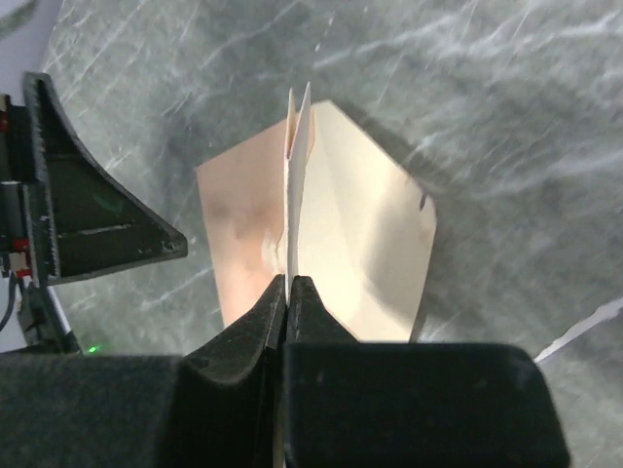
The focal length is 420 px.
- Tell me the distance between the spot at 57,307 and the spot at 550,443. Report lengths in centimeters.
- about 51.7 cm
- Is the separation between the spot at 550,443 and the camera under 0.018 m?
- no
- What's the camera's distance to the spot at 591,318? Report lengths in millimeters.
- about 175 mm
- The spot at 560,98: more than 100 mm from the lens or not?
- yes
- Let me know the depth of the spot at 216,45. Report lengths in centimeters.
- about 29.8 cm
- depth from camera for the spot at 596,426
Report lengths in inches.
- about 6.9 in
